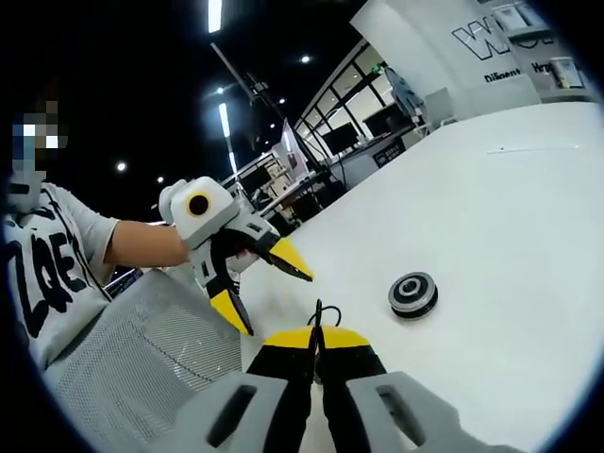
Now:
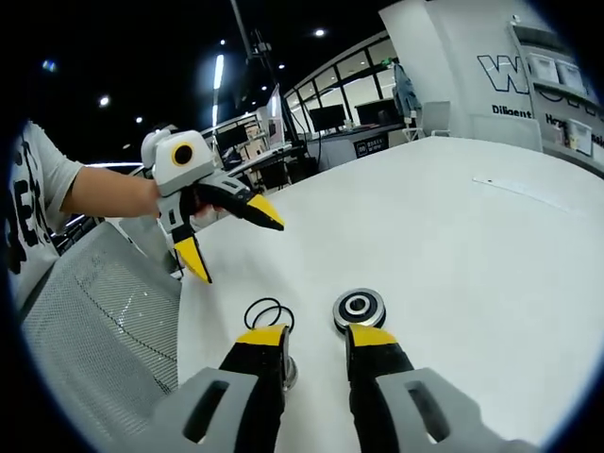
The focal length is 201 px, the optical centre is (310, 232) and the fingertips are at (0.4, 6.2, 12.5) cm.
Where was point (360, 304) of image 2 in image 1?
[411, 286]
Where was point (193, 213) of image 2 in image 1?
[236, 254]
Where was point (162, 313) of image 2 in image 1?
[224, 351]
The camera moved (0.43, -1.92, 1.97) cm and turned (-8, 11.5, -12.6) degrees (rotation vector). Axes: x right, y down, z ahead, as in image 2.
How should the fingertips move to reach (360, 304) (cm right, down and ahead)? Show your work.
In image 1: (411, 286)
Lens distortion: too large to triangulate
Depth ≈ 14.9 cm
Right of the camera ≈ 3.9 cm
Down from the camera ≈ 5.7 cm
From the fingertips = (right, down, depth) − fingertips = (3.9, 5.7, 14.9) − (0.4, 6.2, 12.5) = (3.5, -0.5, 2.4) cm
Is that point where the fingertips would close? no
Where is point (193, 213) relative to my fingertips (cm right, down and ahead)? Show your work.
In image 1: (236, 254)
Lens distortion: too large to triangulate
Depth ≈ 24.8 cm
Right of the camera ≈ -16.5 cm
Down from the camera ≈ -2.7 cm
From the fingertips = (right, down, depth) − fingertips = (-16.5, -2.7, 24.8) − (0.4, 6.2, 12.5) = (-16.9, -8.9, 12.3) cm
Is that point where the fingertips would close? no
